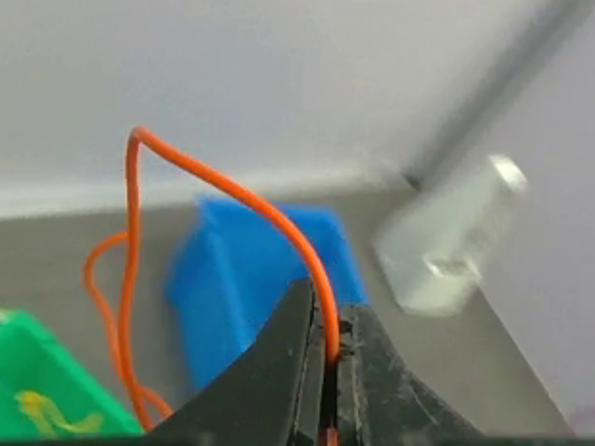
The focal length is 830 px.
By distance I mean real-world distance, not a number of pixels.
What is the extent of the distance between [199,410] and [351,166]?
1015mm

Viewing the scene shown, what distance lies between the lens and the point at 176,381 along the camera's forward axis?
2.528 ft

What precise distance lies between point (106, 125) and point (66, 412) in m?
0.28

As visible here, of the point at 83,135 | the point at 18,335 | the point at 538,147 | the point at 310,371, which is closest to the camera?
the point at 310,371

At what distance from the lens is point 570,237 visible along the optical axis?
102.3cm

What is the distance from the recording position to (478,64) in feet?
3.39

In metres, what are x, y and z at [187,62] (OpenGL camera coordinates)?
(-0.101, 0.151, -0.783)

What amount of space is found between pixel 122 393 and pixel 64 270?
13.3cm

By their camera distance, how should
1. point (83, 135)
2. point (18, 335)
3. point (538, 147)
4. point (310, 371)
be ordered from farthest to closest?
1. point (538, 147)
2. point (83, 135)
3. point (18, 335)
4. point (310, 371)

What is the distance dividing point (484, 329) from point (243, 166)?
1.184ft

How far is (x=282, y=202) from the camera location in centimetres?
100.8

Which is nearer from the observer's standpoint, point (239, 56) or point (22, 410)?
point (22, 410)

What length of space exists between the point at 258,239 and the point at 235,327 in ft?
0.51

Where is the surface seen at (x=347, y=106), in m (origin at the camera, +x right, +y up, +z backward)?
(0.060, 0.137, -0.975)

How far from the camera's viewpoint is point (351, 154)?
107.0cm

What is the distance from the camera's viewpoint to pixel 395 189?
114.0 centimetres

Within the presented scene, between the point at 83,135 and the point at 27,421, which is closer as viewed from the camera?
the point at 27,421

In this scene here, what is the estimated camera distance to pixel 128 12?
0.69 metres

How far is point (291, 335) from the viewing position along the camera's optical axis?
0.376 ft

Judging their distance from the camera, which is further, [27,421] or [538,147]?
[538,147]

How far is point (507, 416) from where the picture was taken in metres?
0.95

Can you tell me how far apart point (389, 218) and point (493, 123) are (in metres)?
0.19

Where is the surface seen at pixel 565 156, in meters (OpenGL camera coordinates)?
(0.335, 0.083, -1.020)
